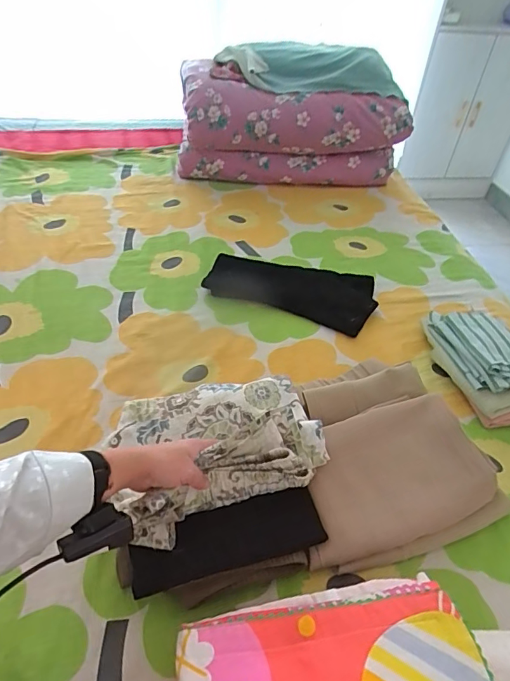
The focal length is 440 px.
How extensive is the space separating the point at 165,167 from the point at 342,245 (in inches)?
27.14

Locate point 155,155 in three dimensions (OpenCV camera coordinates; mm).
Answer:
(-339, -632, 1520)

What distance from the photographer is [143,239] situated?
1.171 meters

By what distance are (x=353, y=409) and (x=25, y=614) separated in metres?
0.522

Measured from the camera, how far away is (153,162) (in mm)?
1494

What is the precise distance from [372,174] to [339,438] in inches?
37.80

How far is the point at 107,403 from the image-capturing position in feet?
2.552

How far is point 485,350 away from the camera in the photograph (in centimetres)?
77.9

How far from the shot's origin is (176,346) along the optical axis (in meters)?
0.888

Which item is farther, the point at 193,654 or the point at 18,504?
the point at 193,654

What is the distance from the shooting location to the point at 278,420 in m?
0.605

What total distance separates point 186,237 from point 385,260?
1.704ft

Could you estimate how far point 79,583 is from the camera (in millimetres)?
561

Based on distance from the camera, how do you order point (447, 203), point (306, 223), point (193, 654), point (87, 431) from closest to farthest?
point (193, 654) → point (87, 431) → point (306, 223) → point (447, 203)

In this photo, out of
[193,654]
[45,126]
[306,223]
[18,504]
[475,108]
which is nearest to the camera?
[18,504]

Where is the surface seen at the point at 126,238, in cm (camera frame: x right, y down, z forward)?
(-33.6, -26.7, 116.5)

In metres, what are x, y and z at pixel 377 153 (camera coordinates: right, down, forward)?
(0.359, -0.547, 1.302)

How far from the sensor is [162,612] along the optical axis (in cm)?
54.5

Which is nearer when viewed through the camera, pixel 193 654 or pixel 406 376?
pixel 193 654

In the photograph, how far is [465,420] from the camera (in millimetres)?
786

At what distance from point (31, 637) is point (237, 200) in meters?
1.115

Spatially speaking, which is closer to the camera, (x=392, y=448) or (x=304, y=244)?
(x=392, y=448)

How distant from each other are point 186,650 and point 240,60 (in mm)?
1364
